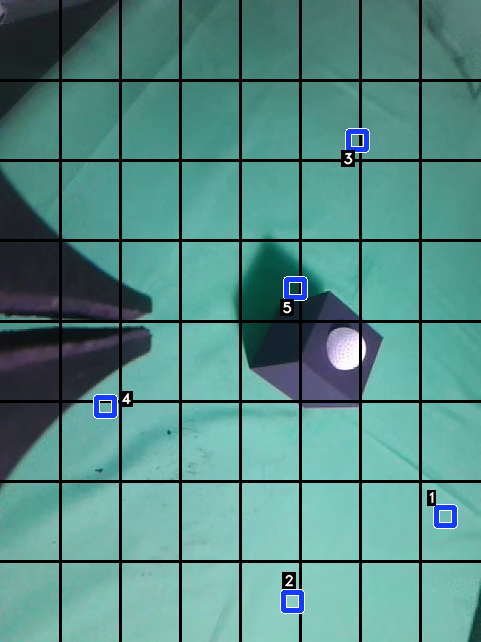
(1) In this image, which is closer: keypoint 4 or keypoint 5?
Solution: keypoint 4
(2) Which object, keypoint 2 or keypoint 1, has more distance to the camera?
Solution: keypoint 1
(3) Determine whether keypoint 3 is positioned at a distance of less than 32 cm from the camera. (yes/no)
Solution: No
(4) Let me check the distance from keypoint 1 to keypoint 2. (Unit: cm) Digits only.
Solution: 25.8
